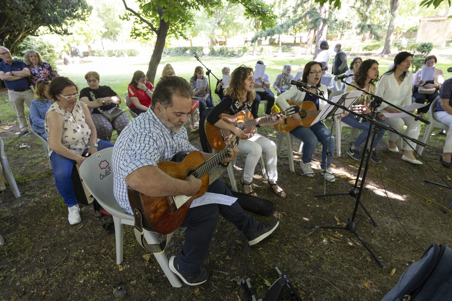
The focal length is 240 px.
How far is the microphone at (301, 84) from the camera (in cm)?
230.1
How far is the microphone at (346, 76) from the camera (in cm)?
284.8
